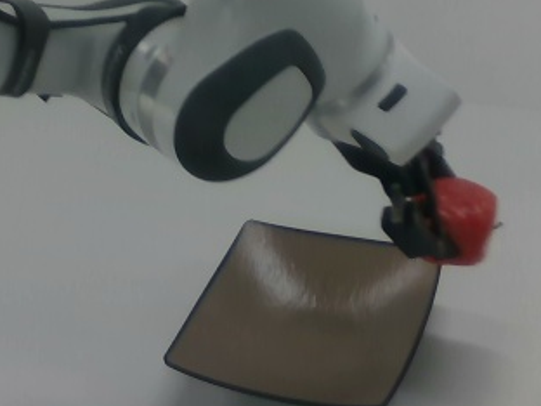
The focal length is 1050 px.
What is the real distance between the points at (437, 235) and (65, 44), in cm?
33.2
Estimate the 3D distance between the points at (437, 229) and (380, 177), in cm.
7.4
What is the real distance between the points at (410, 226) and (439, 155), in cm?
11.1
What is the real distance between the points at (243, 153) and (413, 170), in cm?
19.6
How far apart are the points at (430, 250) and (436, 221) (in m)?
0.02
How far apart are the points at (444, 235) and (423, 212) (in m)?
0.03
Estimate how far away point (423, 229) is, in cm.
79.2
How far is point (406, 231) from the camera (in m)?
0.79
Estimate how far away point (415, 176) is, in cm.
80.8
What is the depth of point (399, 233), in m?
0.79
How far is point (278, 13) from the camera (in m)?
0.66
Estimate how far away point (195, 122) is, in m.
0.66
